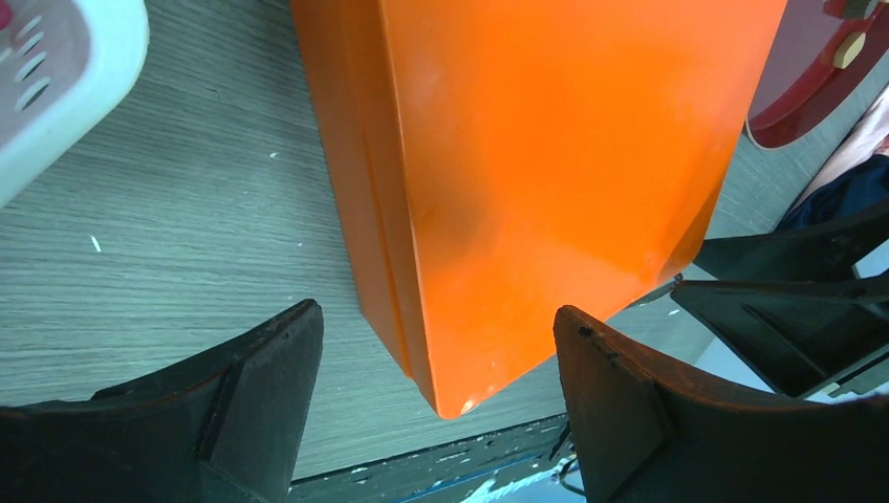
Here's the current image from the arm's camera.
Q1. Does the gripper undershoot the orange box at column 528, row 121 with its fingertips when it advances 2.1 cm in its pointing direction?
A1. Yes

Q2. Versus the orange box at column 528, row 121, is the white basket at column 72, row 41 further right or further left in the image?
A2. Left

Q3. Is the orange box at column 528, row 121 a place that the white basket at column 72, row 41 reaches by moving closer to the camera or farther from the camera?
A3. Farther

